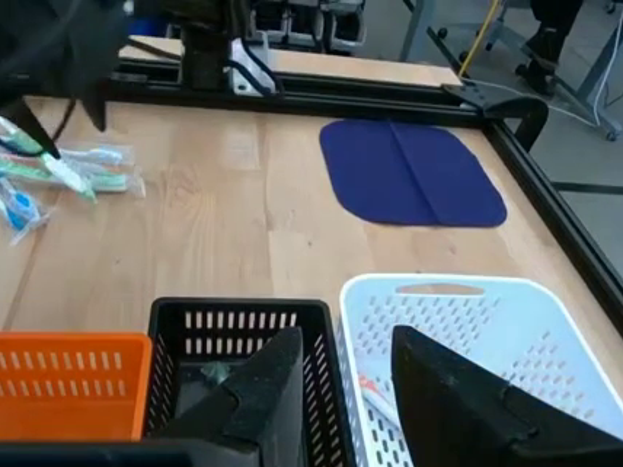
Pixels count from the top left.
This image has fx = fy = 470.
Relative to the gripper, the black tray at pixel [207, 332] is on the left.
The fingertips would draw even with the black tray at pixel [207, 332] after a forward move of 178 mm.
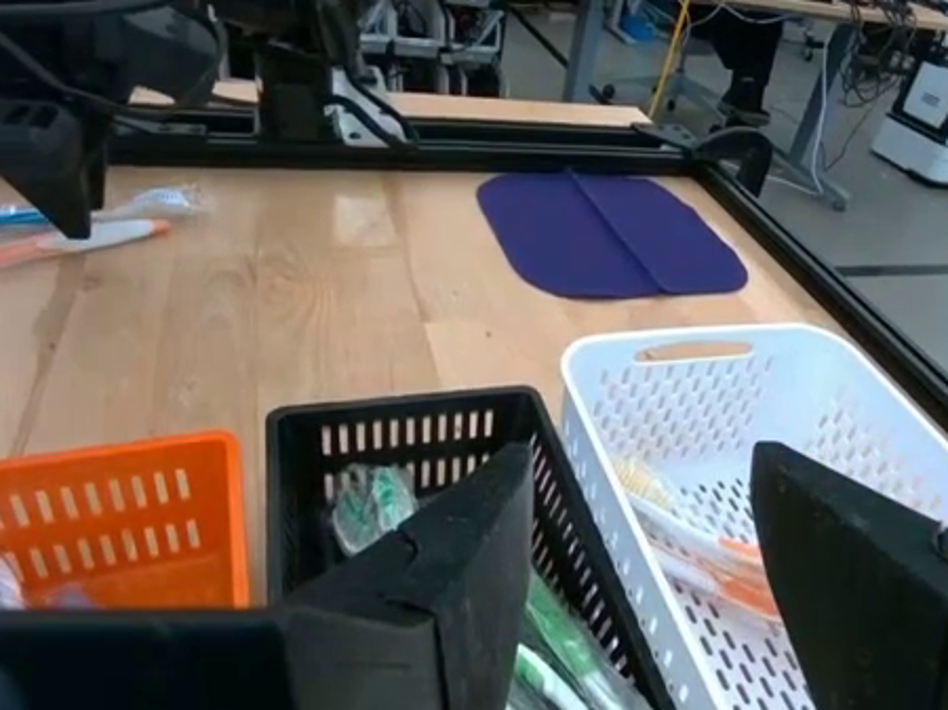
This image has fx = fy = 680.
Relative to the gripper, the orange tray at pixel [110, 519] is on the left.
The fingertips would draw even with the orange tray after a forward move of 109 mm.
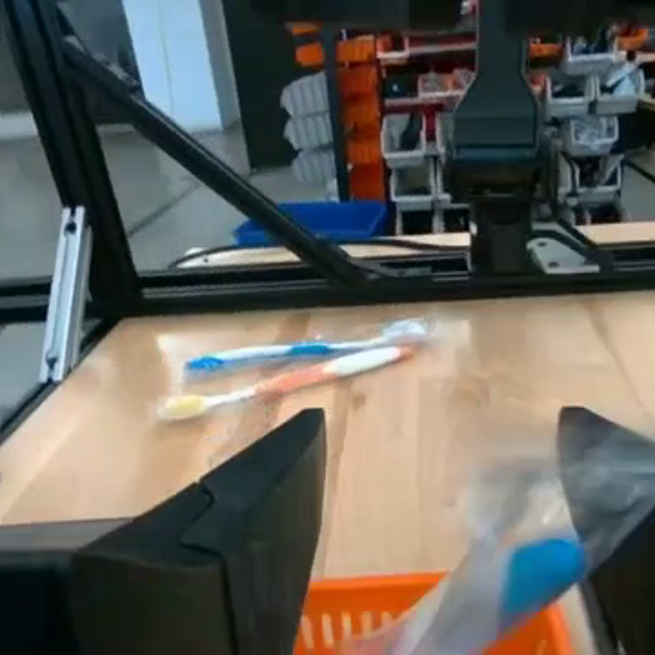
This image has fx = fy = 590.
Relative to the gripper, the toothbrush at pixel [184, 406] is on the left.
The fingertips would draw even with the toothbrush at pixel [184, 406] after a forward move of 267 mm.
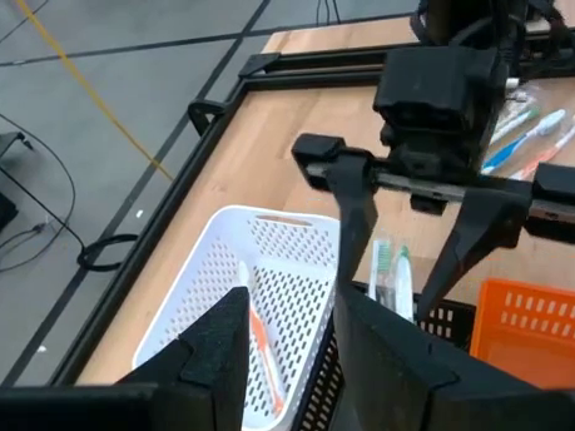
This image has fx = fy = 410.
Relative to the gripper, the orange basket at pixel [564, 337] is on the right.
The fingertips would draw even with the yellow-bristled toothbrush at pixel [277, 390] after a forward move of 203 mm.
